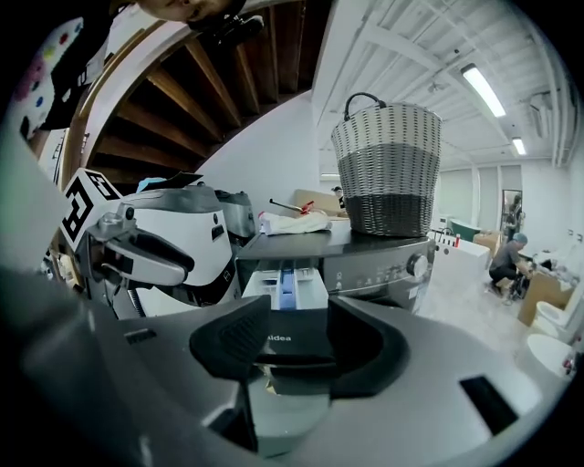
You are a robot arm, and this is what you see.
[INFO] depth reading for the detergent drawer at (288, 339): 0.154 meters
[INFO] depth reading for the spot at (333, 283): 0.297 meters
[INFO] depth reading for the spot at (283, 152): 1.572 meters
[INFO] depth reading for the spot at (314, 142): 1.603 meters
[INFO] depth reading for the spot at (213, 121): 1.083 meters
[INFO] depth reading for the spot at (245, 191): 1.622 meters
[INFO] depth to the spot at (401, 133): 0.285 meters
